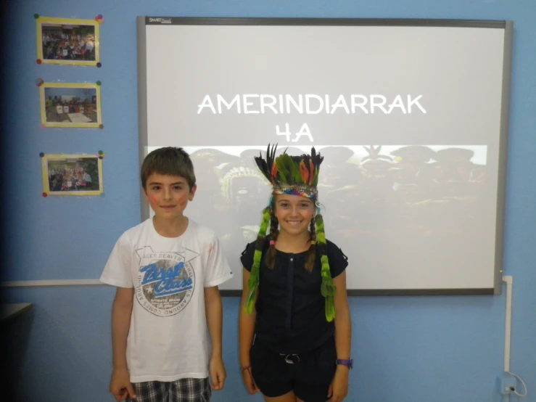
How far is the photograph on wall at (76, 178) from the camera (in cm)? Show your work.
Edges: (42, 175), (102, 175)
Actual size ≈ 27.5 cm
Size in the image = 102 - 42 = 60 px
Focal length ≈ 360 px
Distance = focal length * actual size / size in the image = 360 * 27.5 / 60 = 165.0 cm
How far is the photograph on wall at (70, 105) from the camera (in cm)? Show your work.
Edges: (40, 104), (101, 104)
Actual size ≈ 27.3 cm
Size in the image = 101 - 40 = 61 px
Distance = focal length * actual size / size in the image = 360 * 27.3 / 61 = 161.1 cm
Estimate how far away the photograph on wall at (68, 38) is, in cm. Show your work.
Edges: (36, 41), (99, 41)
Actual size ≈ 27.7 cm
Size in the image = 99 - 36 = 63 px
Distance = focal length * actual size / size in the image = 360 * 27.7 / 63 = 158.3 cm
